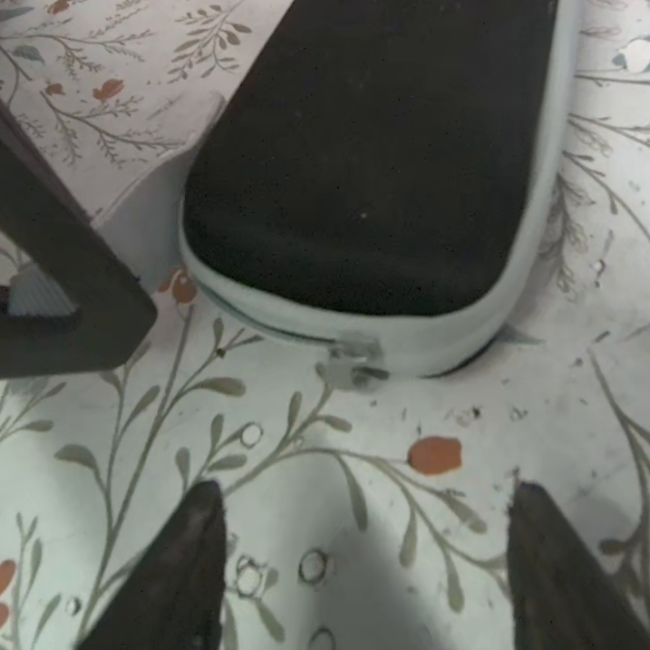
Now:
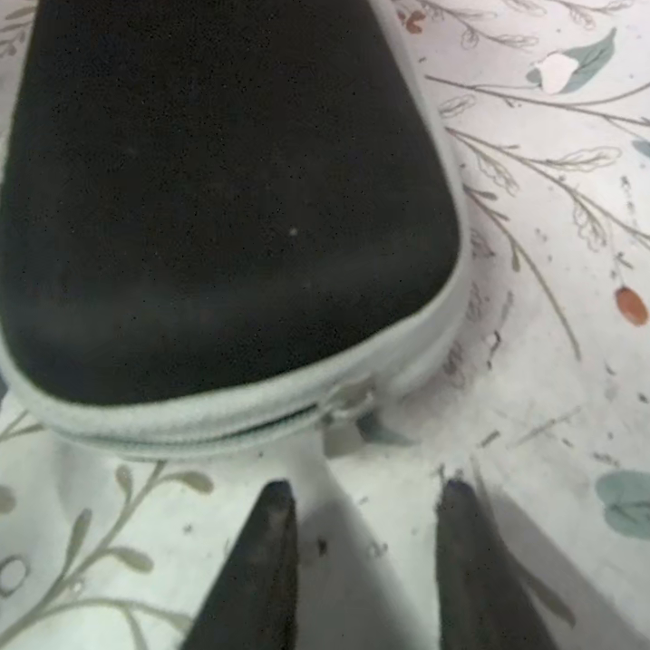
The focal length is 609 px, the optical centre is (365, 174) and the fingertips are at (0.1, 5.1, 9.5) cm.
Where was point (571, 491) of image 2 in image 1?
out of view
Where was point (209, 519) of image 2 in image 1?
[387, 397]
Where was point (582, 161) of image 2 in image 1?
out of view
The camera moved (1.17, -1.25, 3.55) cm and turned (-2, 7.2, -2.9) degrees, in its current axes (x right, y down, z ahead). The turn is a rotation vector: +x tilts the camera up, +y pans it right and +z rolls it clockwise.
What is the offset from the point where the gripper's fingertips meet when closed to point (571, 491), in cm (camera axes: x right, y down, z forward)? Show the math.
Same point in image 1: out of view, so can't triangulate
Depth by eye ~ 10.3 cm
Right of the camera ~ 3.5 cm
Down from the camera ~ 5.0 cm
Offset = (right, down, depth) - fingertips = (3.5, 5.0, 10.3) - (0.1, 5.1, 9.5) = (3.4, -0.1, 0.8) cm
Would the fingertips close on that exact spot? maybe
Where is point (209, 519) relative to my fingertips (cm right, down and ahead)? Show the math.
Same point in image 1: (387, 397)
Lens distortion: small
Corrected for the turn = (387, 397) rotated by (2, -7.2, 2.9) degrees = (300, 373)
Disparity in y = 373 - 519 = -146 px
Pixels from centre = 373 - 174 = 199 px
Depth = (focal length * move down - pixels from centre * move ahead) / disparity = (609 * (-1.25) - 199 * 3.55) / (-146) = (-761.25 - 706.45) / (-146) = -1467.7 / (-146) = 10.1 cm
Right of the camera ~ -2.6 cm
Down from the camera ~ 5.3 cm
Offset = (right, down, depth) - fingertips = (-2.6, 5.3, 10.1) - (0.1, 5.1, 9.5) = (-2.7, 0.2, 0.6) cm
Would the fingertips close on that exact spot? maybe
